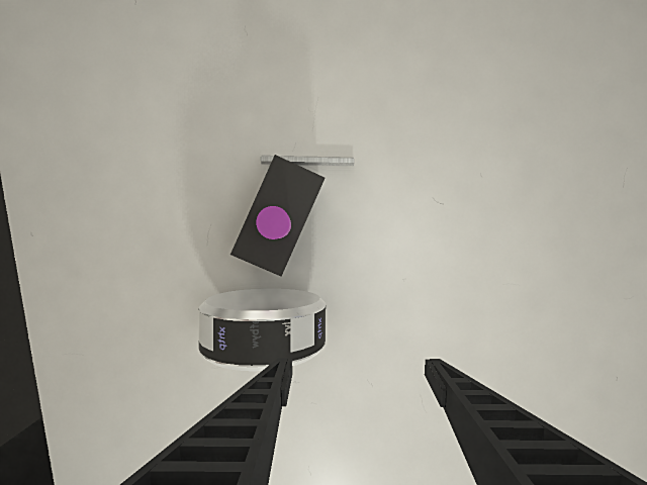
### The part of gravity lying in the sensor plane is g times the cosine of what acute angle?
85°

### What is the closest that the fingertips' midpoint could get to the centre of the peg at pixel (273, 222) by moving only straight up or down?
6.6 cm

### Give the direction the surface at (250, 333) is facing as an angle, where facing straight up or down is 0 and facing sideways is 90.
5°

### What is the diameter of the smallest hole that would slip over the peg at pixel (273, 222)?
1.8 cm

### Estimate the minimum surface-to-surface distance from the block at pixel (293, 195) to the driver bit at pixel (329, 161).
0.4 cm

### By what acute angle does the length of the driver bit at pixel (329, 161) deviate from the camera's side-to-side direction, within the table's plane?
0°

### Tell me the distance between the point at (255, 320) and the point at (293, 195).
8.3 cm

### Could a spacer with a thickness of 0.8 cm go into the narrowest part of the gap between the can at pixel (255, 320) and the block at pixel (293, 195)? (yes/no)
Yes

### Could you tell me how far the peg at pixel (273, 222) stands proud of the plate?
3.6 cm

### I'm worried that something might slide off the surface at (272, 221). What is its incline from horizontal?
0°

